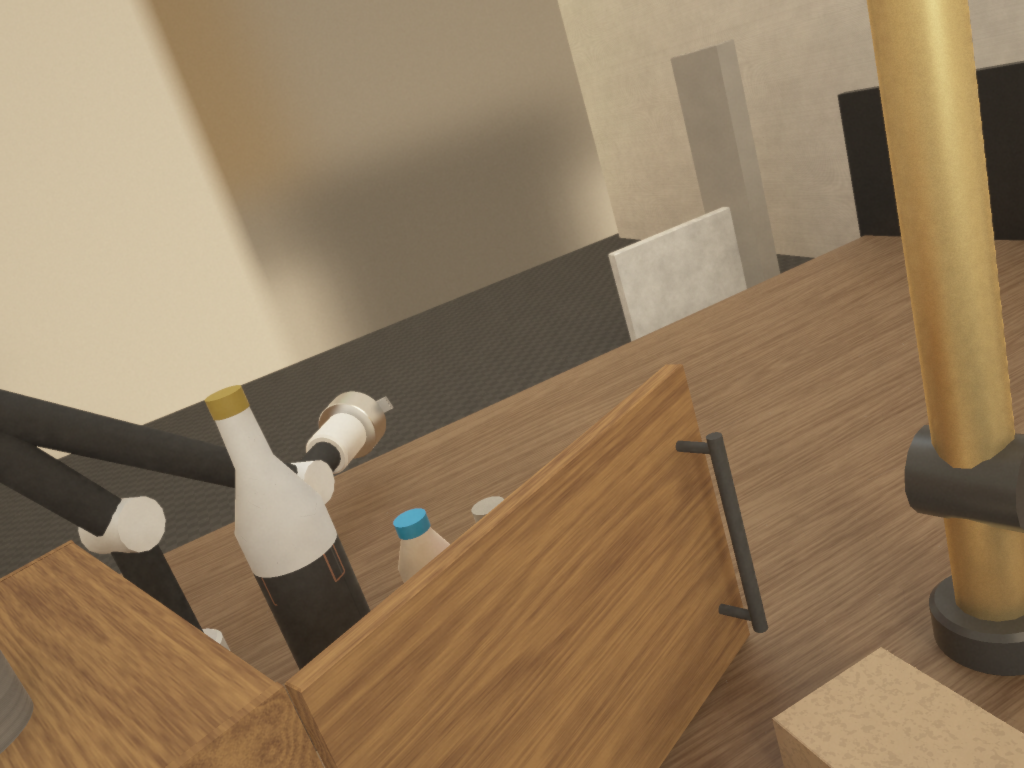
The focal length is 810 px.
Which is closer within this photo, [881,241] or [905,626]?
[905,626]

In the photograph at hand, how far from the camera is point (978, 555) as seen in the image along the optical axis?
20.81 inches

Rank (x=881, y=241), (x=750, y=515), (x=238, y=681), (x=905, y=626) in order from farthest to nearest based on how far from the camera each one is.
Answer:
(x=881, y=241) → (x=750, y=515) → (x=905, y=626) → (x=238, y=681)

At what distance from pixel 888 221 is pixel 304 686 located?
1.475 metres

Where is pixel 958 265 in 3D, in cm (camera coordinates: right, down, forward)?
(25.4, -6.8, 46.0)

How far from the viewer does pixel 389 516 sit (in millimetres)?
1057

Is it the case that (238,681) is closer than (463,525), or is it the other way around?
(238,681)

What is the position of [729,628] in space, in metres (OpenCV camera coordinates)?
(0.168, 0.188, 0.622)

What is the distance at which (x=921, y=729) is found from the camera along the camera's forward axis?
46.0 centimetres

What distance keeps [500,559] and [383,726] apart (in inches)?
4.06

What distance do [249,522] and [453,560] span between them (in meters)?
0.299

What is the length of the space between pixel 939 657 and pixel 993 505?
14.2cm

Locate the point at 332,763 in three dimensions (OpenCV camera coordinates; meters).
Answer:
(-0.081, 0.172, 0.366)

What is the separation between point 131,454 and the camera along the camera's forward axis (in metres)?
0.764

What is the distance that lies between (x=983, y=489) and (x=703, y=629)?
0.696ft

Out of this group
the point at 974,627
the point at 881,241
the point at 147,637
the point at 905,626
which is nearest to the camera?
the point at 147,637

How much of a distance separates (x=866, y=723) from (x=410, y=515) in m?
0.390

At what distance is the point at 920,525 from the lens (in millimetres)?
714

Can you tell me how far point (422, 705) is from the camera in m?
0.400

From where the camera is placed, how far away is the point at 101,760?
0.347 m

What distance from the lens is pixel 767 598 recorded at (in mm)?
686

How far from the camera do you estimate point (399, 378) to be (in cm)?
387.8

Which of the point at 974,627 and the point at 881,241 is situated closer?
the point at 974,627
